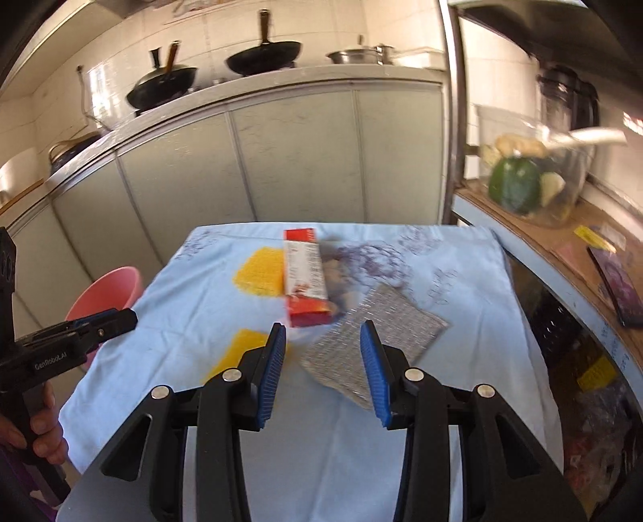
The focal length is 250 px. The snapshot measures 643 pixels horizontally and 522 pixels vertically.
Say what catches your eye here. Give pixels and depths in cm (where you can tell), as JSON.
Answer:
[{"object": "table", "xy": [462, 281], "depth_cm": 25.2}, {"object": "yellow sponge", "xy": [237, 353]}, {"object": "silver mesh scrubber", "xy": [402, 325]}]

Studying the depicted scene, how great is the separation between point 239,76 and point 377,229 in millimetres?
1156

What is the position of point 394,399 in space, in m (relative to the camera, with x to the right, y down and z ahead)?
(0.023, 0.043, 0.069)

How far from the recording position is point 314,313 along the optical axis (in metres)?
0.23

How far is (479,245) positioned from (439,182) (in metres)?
0.79

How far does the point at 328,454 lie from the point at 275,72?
0.81 m

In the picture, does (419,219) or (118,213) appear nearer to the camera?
(118,213)

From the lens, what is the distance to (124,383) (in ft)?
0.64

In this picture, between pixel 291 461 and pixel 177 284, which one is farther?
pixel 177 284

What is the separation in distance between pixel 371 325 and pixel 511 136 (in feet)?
1.15

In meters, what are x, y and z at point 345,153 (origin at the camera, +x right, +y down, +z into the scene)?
(0.076, -0.367, 0.762)

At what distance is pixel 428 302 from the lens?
24.8 centimetres

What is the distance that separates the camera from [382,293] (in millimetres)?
252

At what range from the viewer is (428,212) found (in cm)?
100.4

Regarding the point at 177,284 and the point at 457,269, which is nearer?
the point at 457,269

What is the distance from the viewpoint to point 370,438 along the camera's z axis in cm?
15.1

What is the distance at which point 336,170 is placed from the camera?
0.79 m

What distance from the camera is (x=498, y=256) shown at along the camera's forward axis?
0.26 meters
